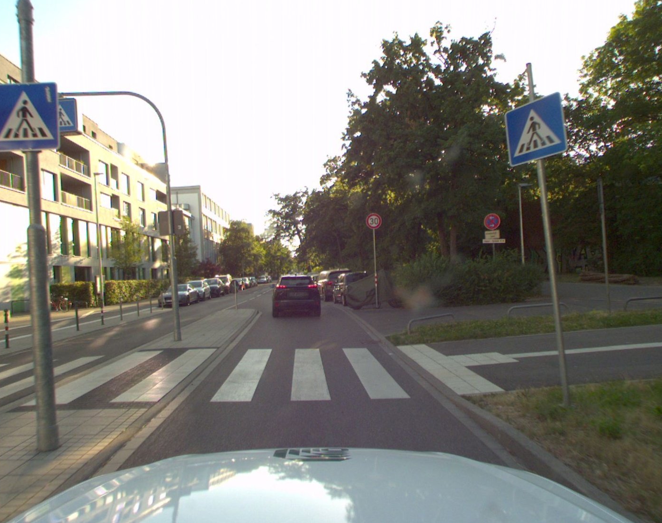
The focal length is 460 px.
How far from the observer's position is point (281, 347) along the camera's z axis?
9705 mm

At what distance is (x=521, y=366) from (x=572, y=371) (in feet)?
2.35

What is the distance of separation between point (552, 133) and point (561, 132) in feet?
0.29

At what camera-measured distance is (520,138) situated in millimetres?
5006

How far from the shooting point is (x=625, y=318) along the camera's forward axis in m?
10.6

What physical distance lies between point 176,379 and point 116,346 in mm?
4951

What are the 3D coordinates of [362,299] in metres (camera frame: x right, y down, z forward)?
(1.20, 1.54, 18.66)

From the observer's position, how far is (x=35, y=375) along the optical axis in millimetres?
7711

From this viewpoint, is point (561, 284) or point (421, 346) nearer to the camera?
point (421, 346)

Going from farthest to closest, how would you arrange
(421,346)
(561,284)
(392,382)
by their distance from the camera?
(561,284)
(421,346)
(392,382)

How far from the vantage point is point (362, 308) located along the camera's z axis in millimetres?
18884

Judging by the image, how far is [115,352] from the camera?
32.3 ft

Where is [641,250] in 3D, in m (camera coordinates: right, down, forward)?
(17.58, -0.60, 27.29)

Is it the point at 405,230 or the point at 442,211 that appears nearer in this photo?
the point at 442,211

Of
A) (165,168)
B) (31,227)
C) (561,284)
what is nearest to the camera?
(165,168)

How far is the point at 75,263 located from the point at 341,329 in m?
29.8

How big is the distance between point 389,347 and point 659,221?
24289 mm

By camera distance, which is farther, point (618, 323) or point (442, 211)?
point (442, 211)

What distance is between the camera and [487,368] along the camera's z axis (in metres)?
7.12

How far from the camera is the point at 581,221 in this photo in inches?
1180

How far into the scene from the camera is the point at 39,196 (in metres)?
30.2

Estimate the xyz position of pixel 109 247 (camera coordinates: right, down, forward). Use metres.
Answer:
(-20.51, -1.26, 41.11)

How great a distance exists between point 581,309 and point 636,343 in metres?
5.80
